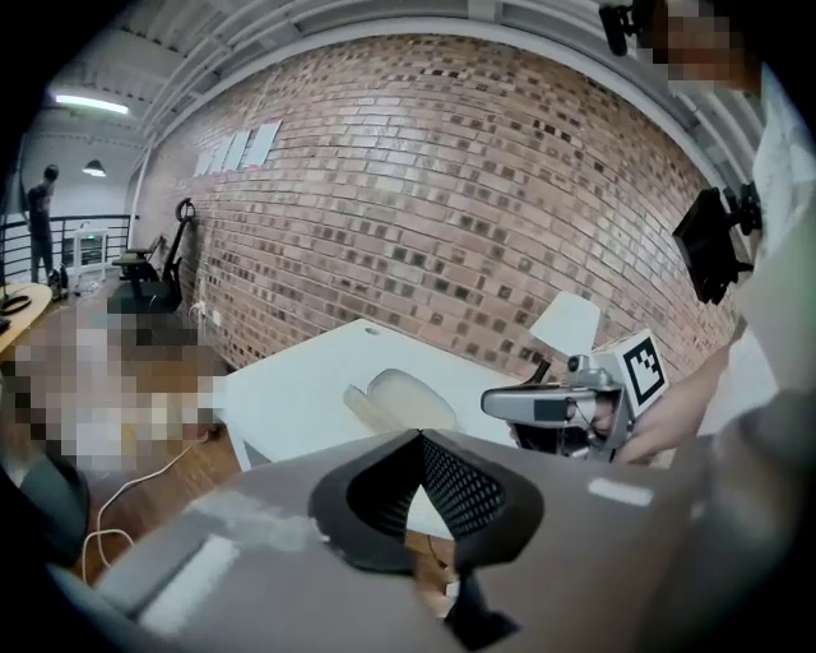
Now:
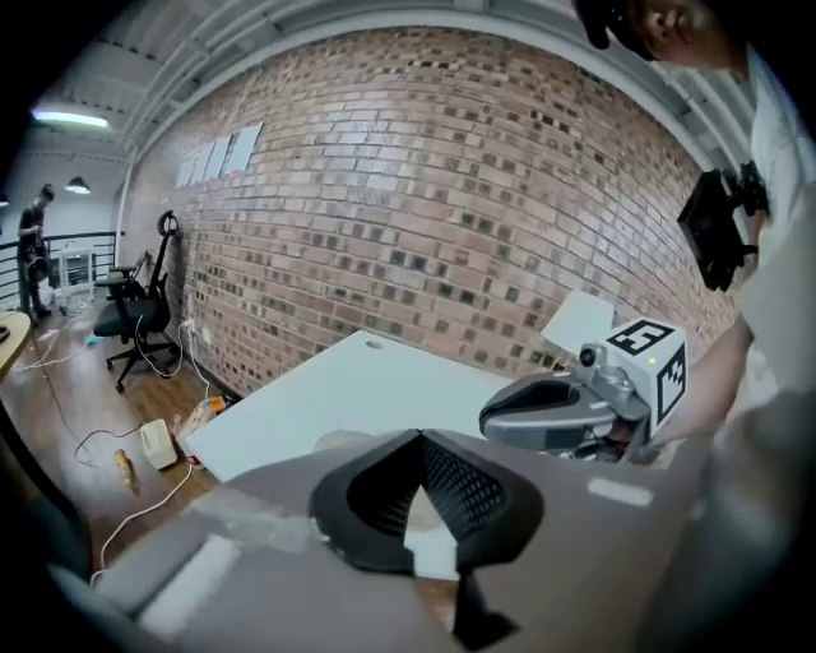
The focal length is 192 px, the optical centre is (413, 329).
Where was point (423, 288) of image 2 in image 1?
[421, 283]
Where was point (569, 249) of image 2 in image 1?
[562, 252]
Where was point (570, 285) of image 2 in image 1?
[561, 286]
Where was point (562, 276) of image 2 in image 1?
[554, 277]
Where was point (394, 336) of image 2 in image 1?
[392, 325]
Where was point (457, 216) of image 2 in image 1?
[456, 218]
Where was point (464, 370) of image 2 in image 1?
[456, 361]
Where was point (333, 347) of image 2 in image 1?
[331, 332]
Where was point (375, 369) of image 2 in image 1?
[371, 351]
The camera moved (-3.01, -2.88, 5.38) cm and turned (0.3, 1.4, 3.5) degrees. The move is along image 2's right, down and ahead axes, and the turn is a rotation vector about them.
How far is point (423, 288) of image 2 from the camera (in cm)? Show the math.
Same point in image 1: (421, 283)
Lens distortion: small
With the camera's turn undone = (421, 283) rotated by (-0.3, -1.4, -3.5) degrees = (414, 284)
Parallax in x = 414 - 423 = -9 px, too small to triangulate
Depth by eye ≈ 63.8 cm
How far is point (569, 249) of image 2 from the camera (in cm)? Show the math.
Same point in image 1: (562, 252)
Lens distortion: too large to triangulate
Depth by eye ≈ 52.5 cm
